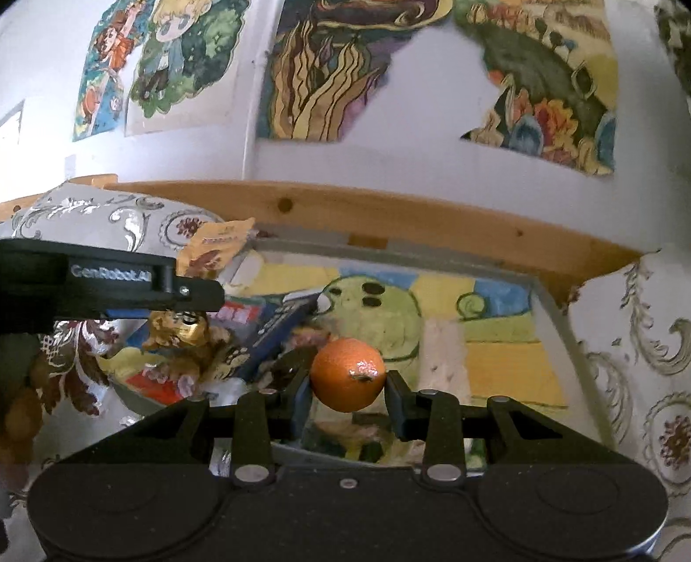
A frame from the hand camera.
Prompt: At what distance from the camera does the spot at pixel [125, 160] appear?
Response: 0.510 meters

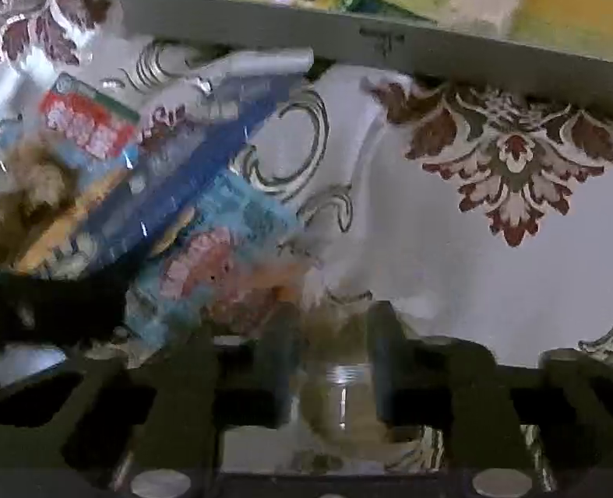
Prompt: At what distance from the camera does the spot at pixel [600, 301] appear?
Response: 0.236 meters

